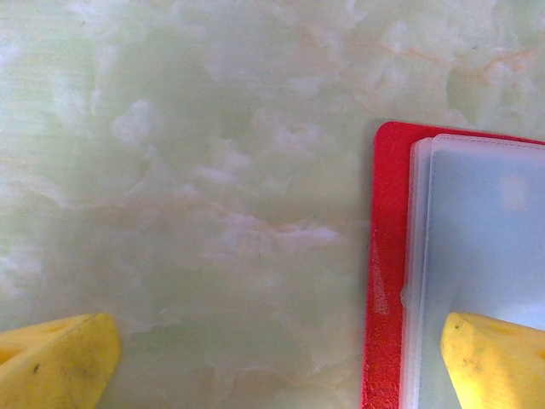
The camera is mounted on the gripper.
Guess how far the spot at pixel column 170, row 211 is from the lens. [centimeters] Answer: 10.0 cm
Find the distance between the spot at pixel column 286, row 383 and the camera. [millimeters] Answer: 98 mm
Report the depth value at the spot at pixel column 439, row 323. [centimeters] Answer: 10.4 cm
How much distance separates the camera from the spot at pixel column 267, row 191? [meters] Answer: 0.104 m
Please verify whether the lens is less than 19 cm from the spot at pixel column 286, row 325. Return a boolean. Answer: true
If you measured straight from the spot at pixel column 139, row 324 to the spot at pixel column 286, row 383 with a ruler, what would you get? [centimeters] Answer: 4.6 cm
